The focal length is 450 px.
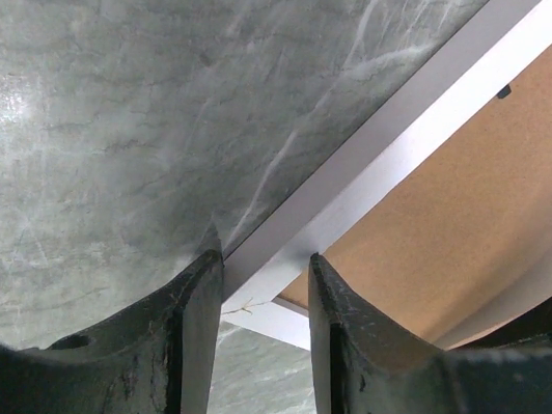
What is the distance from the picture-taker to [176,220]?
0.455ft

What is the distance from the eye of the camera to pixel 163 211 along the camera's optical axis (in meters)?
0.135

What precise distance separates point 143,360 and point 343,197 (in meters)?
0.087

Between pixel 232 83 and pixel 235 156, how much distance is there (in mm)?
22

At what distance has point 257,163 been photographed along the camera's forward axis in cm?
13.5

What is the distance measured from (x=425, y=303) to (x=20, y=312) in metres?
0.162

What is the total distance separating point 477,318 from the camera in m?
0.231

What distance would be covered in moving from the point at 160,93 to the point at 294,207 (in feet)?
0.184

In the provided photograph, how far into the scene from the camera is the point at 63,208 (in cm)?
12.3

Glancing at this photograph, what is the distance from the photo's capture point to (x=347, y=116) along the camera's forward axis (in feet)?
0.444

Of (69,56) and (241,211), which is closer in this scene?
(69,56)

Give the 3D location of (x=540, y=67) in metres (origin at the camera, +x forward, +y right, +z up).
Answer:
(0.146, 0.087, 0.046)

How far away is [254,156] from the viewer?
13.3cm

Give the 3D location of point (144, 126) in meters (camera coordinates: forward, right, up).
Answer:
(0.116, -0.034, 0.021)

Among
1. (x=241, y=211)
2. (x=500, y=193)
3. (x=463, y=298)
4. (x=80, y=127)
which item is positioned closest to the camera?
(x=80, y=127)

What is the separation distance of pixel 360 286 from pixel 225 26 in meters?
0.114

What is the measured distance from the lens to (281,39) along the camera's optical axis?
114 millimetres

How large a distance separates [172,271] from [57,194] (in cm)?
4.7

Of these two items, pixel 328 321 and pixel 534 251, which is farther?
pixel 534 251

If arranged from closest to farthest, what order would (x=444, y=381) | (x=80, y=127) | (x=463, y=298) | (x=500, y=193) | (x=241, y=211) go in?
(x=444, y=381) → (x=80, y=127) → (x=241, y=211) → (x=500, y=193) → (x=463, y=298)

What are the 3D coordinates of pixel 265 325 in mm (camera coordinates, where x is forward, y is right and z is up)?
(165, -4, -44)

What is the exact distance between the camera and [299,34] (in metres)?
0.114

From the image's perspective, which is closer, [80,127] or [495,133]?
[80,127]
